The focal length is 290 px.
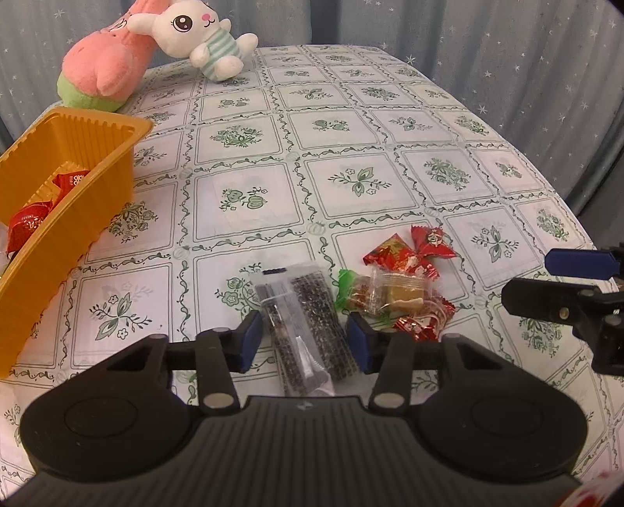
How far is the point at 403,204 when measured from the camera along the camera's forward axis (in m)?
0.233

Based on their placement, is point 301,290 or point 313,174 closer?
point 301,290

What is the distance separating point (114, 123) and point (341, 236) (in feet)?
0.693

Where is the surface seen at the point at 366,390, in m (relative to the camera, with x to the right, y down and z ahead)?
(0.035, 0.080, 0.145)

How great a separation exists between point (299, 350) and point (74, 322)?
0.548ft

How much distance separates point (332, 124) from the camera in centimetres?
29.6

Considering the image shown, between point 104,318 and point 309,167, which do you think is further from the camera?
point 309,167

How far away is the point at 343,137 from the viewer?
0.928 feet

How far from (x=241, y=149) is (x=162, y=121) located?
135mm

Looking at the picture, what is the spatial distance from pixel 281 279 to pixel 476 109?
2.673 ft

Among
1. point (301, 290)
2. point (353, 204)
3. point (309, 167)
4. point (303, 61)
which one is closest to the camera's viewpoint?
point (301, 290)

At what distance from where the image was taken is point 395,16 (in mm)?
496

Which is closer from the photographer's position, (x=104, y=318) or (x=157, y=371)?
(x=157, y=371)

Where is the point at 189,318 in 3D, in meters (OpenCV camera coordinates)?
(-0.072, 0.045, 0.169)

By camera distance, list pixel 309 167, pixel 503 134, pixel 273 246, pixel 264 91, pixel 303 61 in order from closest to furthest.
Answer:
1. pixel 273 246
2. pixel 309 167
3. pixel 264 91
4. pixel 303 61
5. pixel 503 134

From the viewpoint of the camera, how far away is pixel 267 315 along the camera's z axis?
155mm

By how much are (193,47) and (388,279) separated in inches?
15.32

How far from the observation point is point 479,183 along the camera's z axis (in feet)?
0.845

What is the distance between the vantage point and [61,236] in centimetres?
15.1

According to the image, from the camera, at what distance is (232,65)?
0.340 metres

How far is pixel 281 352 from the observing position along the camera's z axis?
5.66 inches

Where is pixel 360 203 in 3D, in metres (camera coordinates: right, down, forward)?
(0.045, -0.035, 0.230)

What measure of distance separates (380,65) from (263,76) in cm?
21.8
